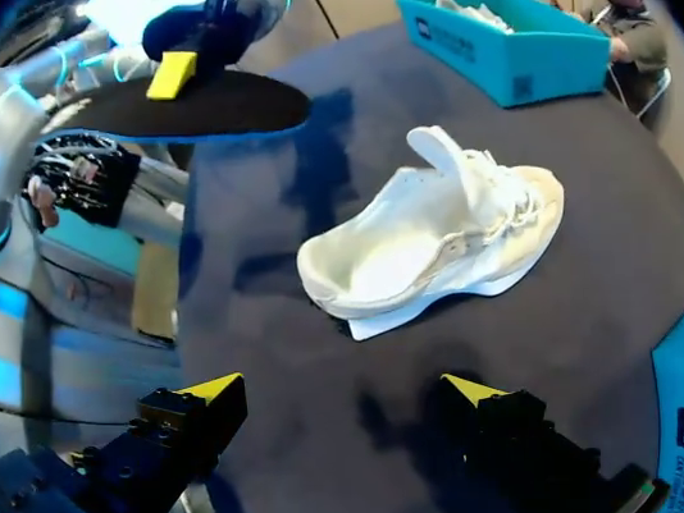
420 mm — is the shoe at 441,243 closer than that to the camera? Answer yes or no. Yes.
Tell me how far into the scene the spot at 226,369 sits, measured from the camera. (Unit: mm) 329 mm.
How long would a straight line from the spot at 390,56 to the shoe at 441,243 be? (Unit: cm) 56.6 cm.
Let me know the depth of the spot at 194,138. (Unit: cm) 12.0 cm.
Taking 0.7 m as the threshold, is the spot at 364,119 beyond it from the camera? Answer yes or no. No.
